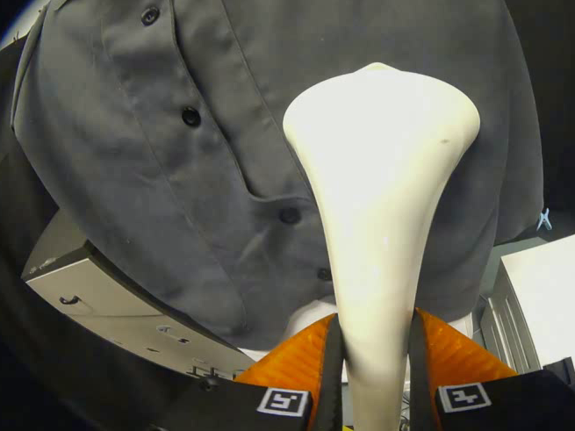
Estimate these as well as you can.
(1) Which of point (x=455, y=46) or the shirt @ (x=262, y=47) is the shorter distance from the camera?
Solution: Point (x=455, y=46), by the look of it.
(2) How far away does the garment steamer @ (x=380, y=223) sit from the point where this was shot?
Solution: Roughly 119 mm from the viewpoint.
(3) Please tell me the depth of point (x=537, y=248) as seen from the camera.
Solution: 461 mm from the camera.
